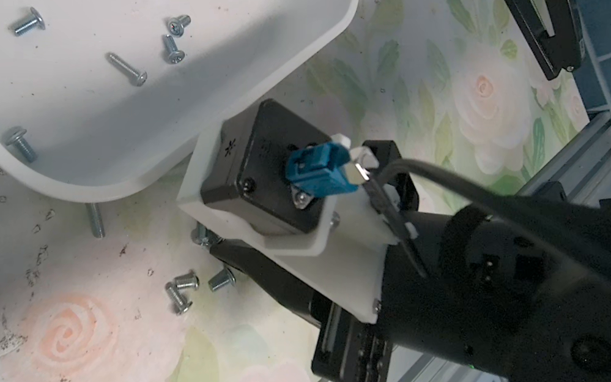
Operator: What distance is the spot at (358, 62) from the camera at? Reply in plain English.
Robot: The camera sees the spot at (358, 62) at a depth of 36.2 centimeters.
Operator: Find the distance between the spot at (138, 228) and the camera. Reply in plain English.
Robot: Looking through the camera, the spot at (138, 228) is about 22.4 centimeters away.
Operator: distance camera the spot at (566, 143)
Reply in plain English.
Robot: The depth of the spot at (566, 143) is 58.9 centimeters.
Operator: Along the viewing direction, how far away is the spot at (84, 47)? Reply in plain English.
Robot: Relative to the camera, the spot at (84, 47) sits at a depth of 21.1 centimeters.
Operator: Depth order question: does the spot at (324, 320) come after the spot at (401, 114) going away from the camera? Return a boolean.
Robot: False
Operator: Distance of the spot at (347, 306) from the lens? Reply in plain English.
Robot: Relative to the camera, the spot at (347, 306) sits at a depth of 17.7 centimeters.
